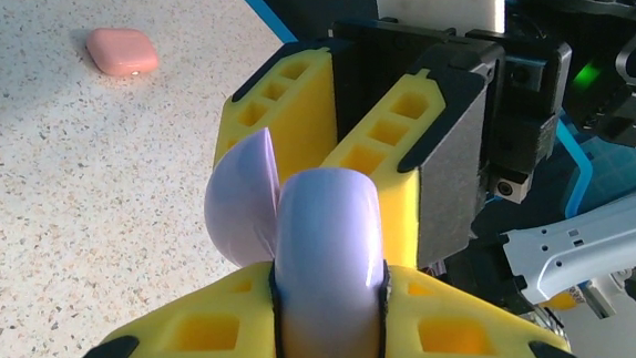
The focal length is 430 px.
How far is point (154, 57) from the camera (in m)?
0.40
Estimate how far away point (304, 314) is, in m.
0.07
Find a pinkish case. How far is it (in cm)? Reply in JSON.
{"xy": [122, 51], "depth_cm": 37.1}
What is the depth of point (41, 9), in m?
0.35
